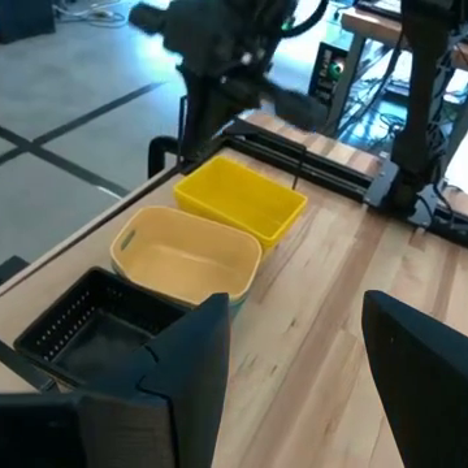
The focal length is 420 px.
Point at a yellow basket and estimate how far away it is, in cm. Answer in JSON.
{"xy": [191, 259], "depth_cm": 54.2}
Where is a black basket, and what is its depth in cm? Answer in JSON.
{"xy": [107, 316], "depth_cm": 48.1}
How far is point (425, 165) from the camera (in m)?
0.689
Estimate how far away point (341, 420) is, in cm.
48.4
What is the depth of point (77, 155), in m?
2.216
